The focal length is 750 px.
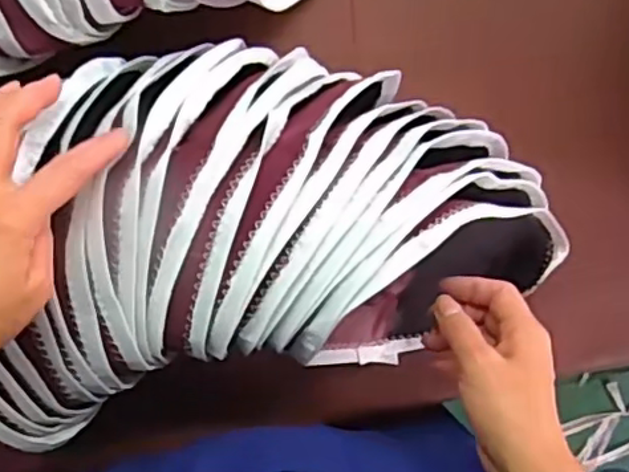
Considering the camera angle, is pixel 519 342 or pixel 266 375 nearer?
pixel 519 342

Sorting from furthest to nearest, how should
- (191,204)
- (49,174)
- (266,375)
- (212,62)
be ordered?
(266,375), (212,62), (191,204), (49,174)

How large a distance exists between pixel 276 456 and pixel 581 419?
115.7cm

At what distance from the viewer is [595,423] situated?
1.47 metres

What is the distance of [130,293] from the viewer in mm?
447

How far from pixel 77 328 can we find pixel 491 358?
0.26 m

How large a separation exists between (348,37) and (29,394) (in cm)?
36.0

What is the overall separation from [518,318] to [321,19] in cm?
27.2

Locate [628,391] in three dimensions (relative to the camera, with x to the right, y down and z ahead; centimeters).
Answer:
(61.1, 30.8, 148.8)

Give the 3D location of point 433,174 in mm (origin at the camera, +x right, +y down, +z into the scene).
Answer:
(74, -38, 487)

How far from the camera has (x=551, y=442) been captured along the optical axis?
18.10 inches

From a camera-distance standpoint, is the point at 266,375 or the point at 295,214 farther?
the point at 266,375

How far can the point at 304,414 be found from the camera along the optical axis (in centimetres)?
58.8

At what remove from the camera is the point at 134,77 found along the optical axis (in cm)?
48.9

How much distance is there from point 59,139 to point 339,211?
0.18m

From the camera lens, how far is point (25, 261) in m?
0.39

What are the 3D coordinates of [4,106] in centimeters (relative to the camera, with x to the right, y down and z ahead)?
(-17.2, -7.1, 41.2)

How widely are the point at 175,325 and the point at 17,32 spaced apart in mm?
206

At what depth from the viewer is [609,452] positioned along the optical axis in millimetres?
1492

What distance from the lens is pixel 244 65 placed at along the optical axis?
0.51 m

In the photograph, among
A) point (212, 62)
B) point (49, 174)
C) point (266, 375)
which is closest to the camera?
point (49, 174)

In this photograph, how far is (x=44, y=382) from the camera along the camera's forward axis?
463 millimetres

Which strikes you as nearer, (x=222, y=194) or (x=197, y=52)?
(x=222, y=194)
